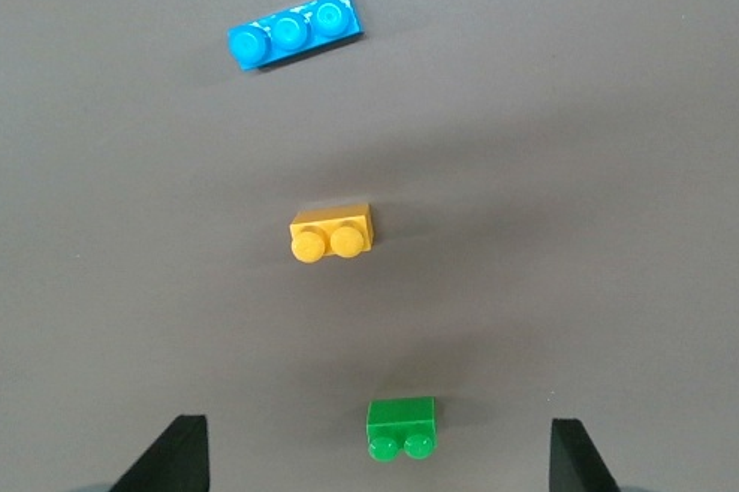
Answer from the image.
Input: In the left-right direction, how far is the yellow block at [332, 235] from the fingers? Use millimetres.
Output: Left: 59 mm
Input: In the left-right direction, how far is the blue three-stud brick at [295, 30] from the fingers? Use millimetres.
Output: Left: 79 mm
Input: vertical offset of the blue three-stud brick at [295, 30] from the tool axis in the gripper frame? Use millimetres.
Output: Up: 169 mm
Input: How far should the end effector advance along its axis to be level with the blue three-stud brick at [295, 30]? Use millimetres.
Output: 267 mm
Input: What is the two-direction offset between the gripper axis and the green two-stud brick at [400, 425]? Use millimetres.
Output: Left: 8 mm, then down: 166 mm
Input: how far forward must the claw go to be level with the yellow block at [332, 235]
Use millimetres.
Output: 302 mm
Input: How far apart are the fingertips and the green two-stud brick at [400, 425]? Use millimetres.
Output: 391 mm
